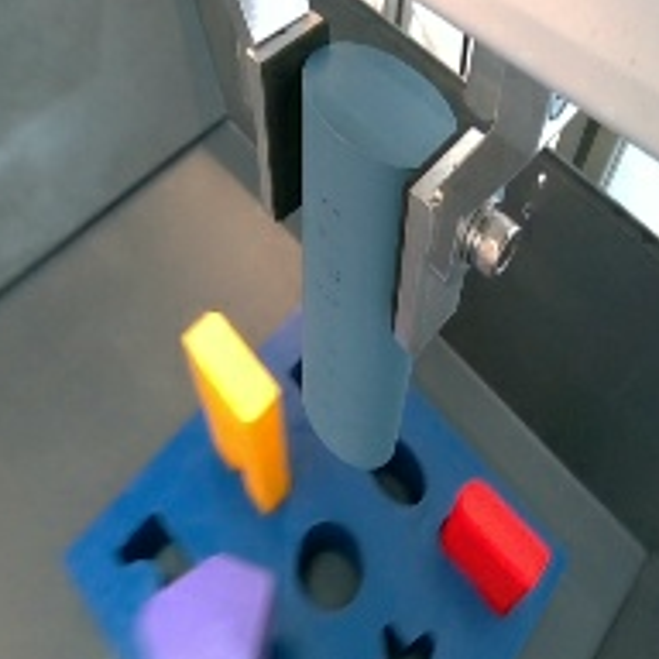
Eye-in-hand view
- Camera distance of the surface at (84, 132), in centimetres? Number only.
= 50.1
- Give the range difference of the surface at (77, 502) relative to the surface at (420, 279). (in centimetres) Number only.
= 26.8
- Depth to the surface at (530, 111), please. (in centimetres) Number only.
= 10.4
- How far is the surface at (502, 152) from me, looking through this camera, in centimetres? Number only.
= 11.3
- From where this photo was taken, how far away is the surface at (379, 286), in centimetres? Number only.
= 14.4
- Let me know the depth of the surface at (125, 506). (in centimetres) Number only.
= 34.5
